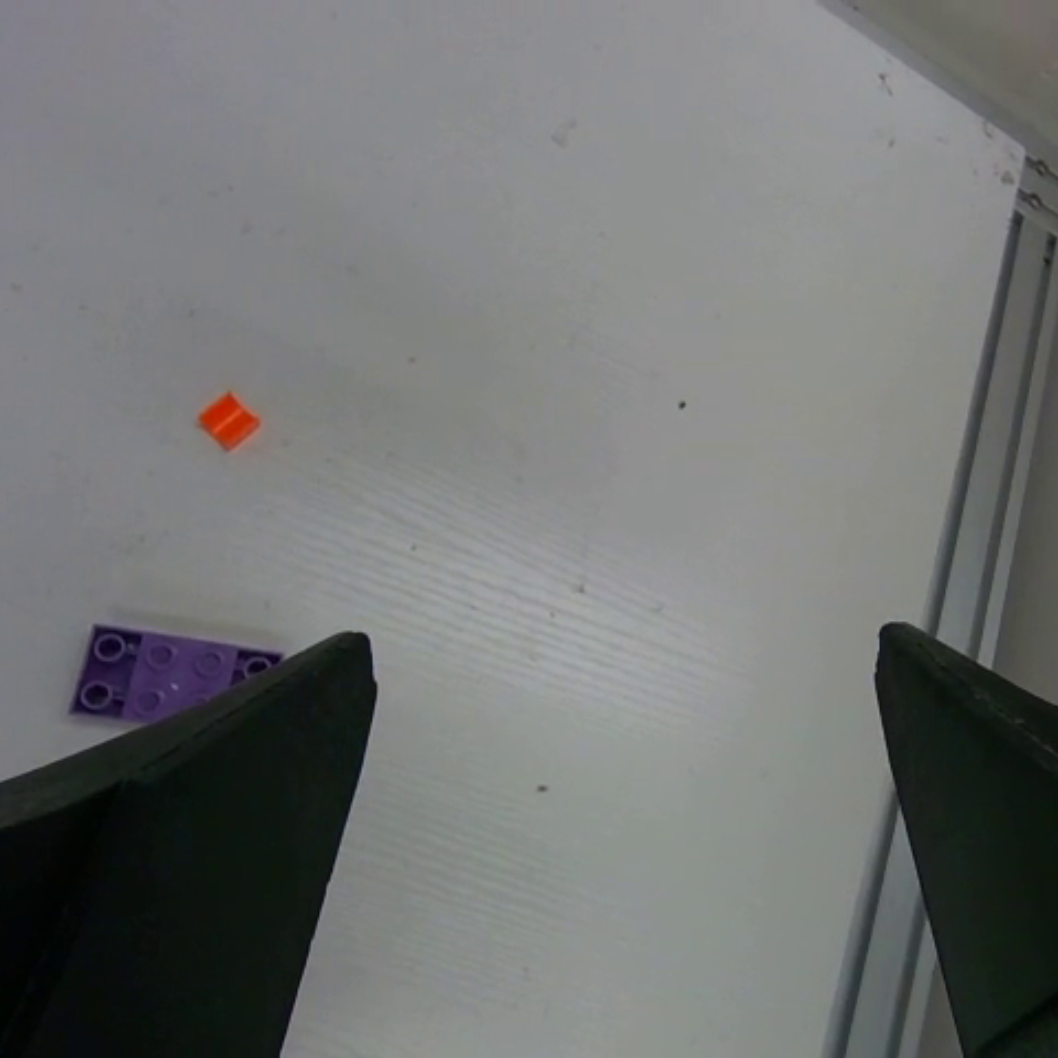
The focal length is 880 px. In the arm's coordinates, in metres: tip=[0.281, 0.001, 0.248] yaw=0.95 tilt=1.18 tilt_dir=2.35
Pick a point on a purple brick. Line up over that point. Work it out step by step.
Purple brick: pixel (144, 677)
Going straight down, the gripper lands at: (432, 725)
Gap right in the image ≈ -0.103 m
Gap up in the image ≈ 0.013 m
Image right, in the arm's axes = (cos(yaw), sin(yaw)) = (cos(0.95), sin(0.95)) = (0.582, 0.813)
Image up, in the arm's axes = (-sin(yaw), cos(yaw)) = (-0.813, 0.582)
Move = gap right × image right + gap up × image up = -0.103 × (0.582, 0.813) + 0.013 × (-0.813, 0.582) = (-0.071, -0.076) m
New position = tip + move = (0.281, 0.001) + (-0.071, -0.076) = (0.210, -0.075) m
Distance to move = √((-0.071)² + (-0.076)²) = 0.104 m
Lined up before the move (within 0.02 m)? 0.104 ≥ 0.02, so no
